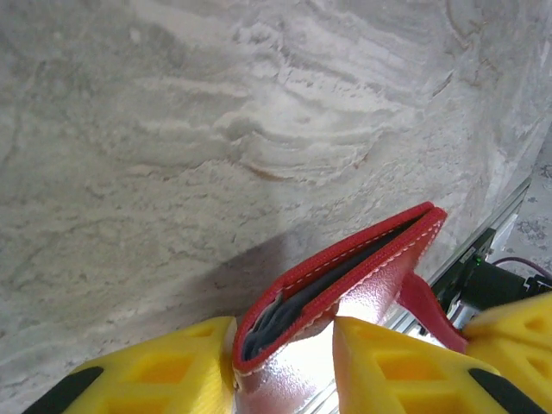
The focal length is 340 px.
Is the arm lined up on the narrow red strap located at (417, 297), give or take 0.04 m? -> No.
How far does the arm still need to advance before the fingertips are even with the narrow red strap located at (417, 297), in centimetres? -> Roughly 3 cm.
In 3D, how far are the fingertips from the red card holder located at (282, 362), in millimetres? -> Roughly 7 mm.
